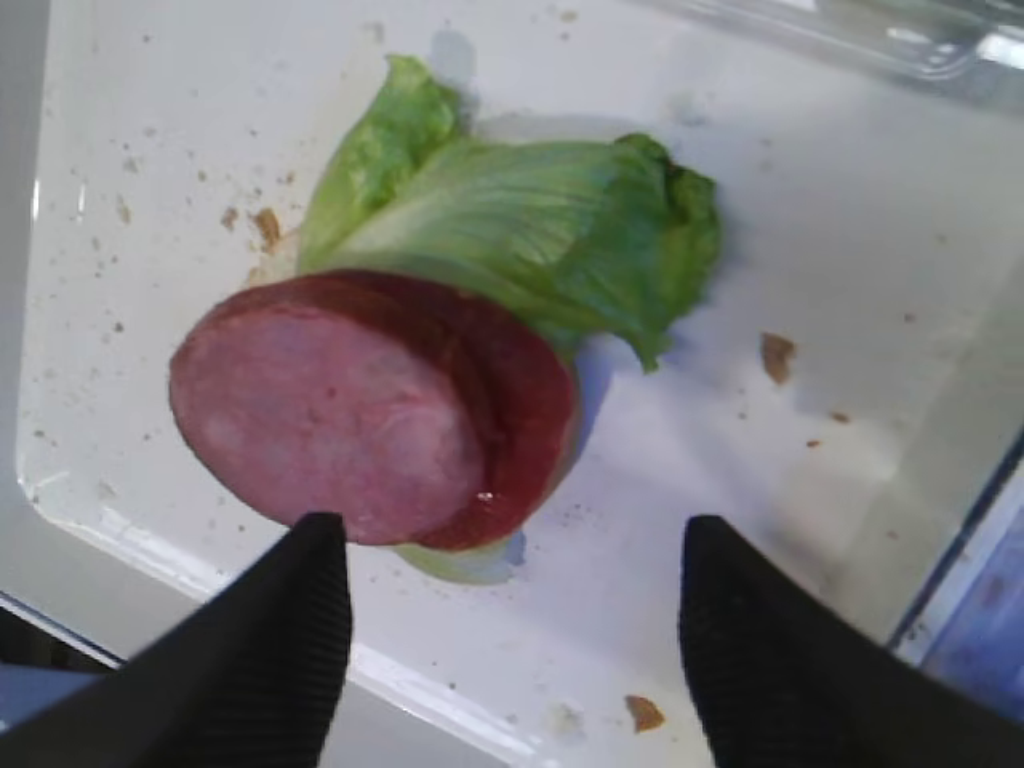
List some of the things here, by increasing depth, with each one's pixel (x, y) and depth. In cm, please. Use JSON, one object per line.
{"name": "red sausage slice", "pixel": [300, 396], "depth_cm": 14.7}
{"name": "green lettuce leaf", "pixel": [578, 240], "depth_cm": 15.4}
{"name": "red sausage slice", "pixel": [532, 392], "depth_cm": 16.4}
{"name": "white tray", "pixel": [837, 396], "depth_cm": 16.8}
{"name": "blue object", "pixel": [980, 652], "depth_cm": 17.7}

